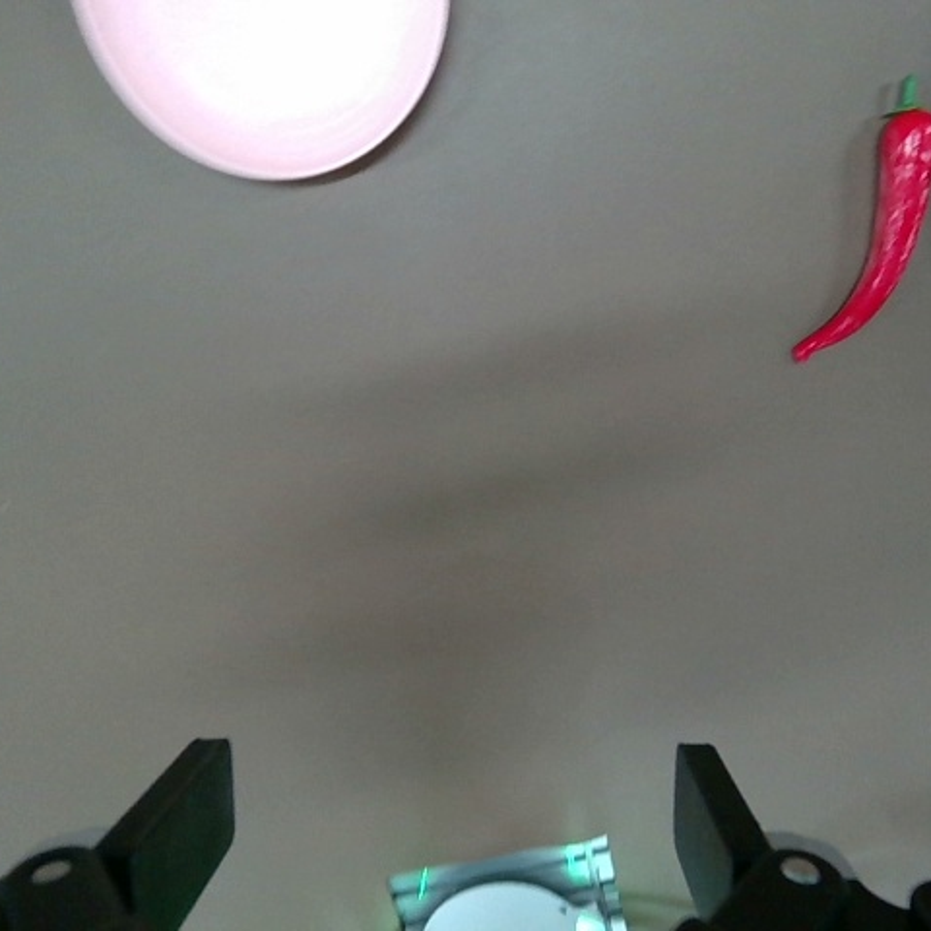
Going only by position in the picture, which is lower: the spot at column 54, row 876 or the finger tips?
The spot at column 54, row 876 is lower in the picture.
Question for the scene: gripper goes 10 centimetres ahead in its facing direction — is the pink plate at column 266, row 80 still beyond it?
yes
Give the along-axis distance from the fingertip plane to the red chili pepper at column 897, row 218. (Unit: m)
Roughly 0.313 metres.
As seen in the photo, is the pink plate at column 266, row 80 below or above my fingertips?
In the photo, the pink plate at column 266, row 80 is above the fingertips.
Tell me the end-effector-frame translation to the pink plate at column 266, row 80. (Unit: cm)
Shift 12.7 centimetres to the left, 26.4 centimetres up and 28.8 centimetres forward.
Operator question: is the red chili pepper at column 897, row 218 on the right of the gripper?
yes
